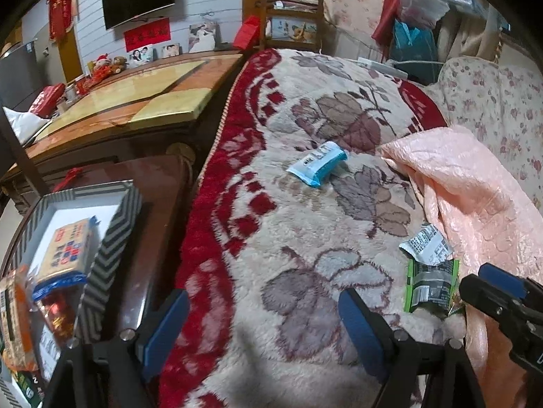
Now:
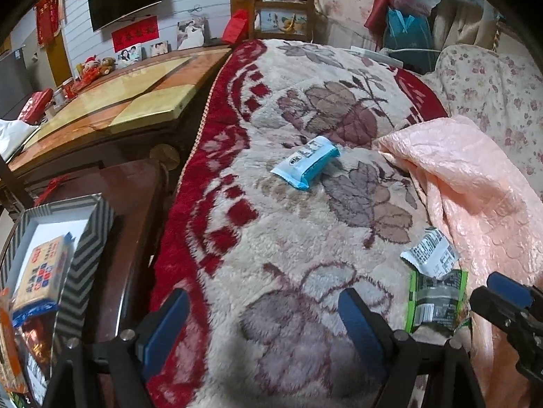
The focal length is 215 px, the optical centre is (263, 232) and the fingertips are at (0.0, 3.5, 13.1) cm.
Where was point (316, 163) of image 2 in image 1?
[326, 165]
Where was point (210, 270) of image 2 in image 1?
[234, 251]
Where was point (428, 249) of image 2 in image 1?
[424, 241]
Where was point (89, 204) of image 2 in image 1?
[119, 189]
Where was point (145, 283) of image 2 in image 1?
[172, 262]
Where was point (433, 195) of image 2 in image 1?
[429, 196]
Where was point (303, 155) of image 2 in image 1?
[315, 157]
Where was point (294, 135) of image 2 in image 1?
[305, 139]
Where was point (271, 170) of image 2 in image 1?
[287, 169]
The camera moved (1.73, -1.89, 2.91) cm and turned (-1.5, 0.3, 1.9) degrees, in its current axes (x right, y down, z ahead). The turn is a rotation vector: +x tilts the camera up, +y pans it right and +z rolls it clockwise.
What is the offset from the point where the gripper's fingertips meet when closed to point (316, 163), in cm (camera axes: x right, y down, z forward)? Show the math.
In image 1: (326, 165)
Lens distortion: small
Without the rotation = (326, 165) rotated by (1.5, -0.3, -1.9) degrees = (323, 157)
Disparity in x = 323 - 316 = 7 px, too small to triangulate
Estimated depth ~ 22.5 cm
Right of the camera ~ 5.9 cm
Down from the camera ~ -7.7 cm
From the fingertips = (right, down, depth) - fingertips = (5.9, -7.7, 22.5) - (0.0, 3.5, 13.1) = (5.9, -11.2, 9.4) cm
Is that point where the fingertips would close? no
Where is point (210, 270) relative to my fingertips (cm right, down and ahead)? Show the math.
In image 1: (234, 251)
Lens distortion: small
Without the rotation = (234, 251) rotated by (1.5, -0.3, -1.9) degrees = (233, 246)
Disparity in y = 246 - 270 = -24 px
Pixels from centre = 246 - 232 = 14 px
Depth = (focal length * move down - pixels from centre * move ahead) / disparity = (215 * (-1.89) - 14 * 2.91) / (-24) = (-406.35 - 40.74) / (-24) = -447.09 / (-24) = 18.6 cm
Right of the camera ~ -4.7 cm
Down from the camera ~ 3.4 cm
From the fingertips = (right, down, depth) - fingertips = (-4.7, 3.4, 18.6) - (0.0, 3.5, 13.1) = (-4.7, -0.1, 5.5) cm
Is that point where the fingertips would close? no
